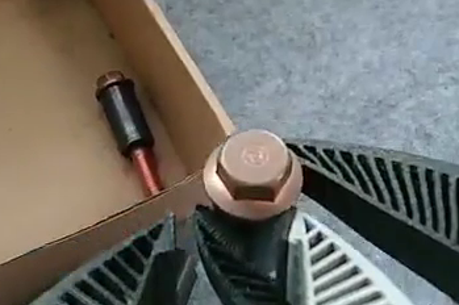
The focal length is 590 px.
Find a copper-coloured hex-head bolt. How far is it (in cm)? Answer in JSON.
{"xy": [251, 174], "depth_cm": 11.1}
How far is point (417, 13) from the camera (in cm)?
34.7
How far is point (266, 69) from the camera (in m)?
0.313
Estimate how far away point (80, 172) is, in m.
0.274
